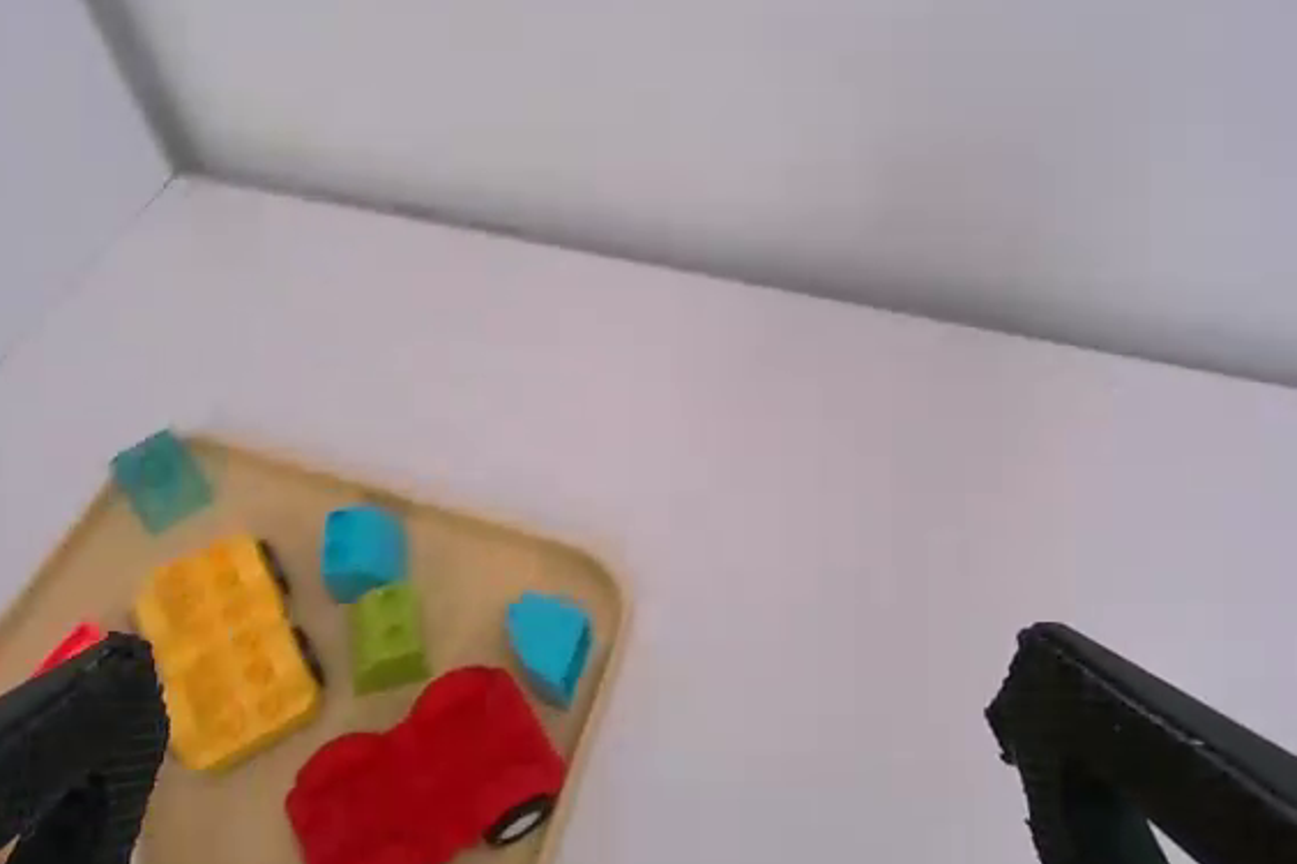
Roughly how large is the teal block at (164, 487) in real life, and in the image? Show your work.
True size ≈ 4.2 cm
Endpoints: (141, 443), (182, 520)
Size in the image = √((182 - 141)² + (520 - 443)²) = 87 px
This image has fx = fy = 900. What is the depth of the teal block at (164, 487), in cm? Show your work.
Depth = focal length × true size / size in the image = 900 × 4.2 / 87 = 43.4 cm
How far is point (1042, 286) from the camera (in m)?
0.48
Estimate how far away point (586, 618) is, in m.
0.36
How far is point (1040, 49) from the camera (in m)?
0.39
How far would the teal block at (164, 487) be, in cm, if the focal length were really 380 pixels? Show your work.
Depth = focal length × true size / size in the image = 380 × 4.2 / 87 = 18.3 cm
